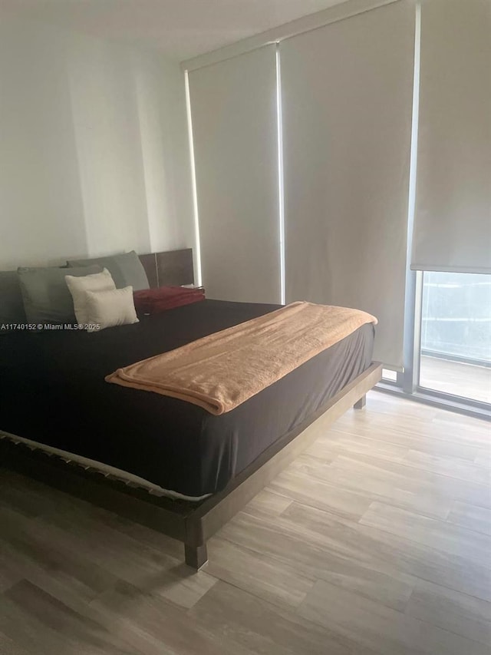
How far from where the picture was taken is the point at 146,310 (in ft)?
10.6

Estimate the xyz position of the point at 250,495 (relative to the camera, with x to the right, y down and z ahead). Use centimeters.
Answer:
(2, 65, 188)

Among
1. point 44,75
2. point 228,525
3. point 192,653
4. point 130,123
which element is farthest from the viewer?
point 130,123

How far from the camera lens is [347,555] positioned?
185cm

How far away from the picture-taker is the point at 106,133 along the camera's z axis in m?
3.55

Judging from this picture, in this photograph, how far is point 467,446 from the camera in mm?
2639

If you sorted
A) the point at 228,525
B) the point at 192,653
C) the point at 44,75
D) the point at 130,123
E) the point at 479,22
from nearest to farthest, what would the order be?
1. the point at 192,653
2. the point at 228,525
3. the point at 479,22
4. the point at 44,75
5. the point at 130,123

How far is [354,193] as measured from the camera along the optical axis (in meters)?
3.30

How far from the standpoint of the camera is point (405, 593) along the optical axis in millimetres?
1657

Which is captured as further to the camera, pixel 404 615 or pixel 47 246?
pixel 47 246

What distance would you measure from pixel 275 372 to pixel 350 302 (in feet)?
5.35

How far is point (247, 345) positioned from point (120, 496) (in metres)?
0.89

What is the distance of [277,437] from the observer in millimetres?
2086

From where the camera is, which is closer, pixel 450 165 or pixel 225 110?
pixel 450 165

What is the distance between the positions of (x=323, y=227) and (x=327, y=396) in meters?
1.47

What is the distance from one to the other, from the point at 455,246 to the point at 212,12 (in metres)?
2.13

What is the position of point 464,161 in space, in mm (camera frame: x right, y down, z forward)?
(1270, -961, 2799)

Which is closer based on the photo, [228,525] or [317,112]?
[228,525]

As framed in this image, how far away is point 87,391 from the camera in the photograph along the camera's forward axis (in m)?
1.88

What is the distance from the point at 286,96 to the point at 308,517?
2898 mm

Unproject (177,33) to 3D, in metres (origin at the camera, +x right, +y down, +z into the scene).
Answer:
(-0.48, -2.09, 3.43)

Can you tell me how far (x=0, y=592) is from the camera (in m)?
1.71

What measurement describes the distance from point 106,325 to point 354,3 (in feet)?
8.26
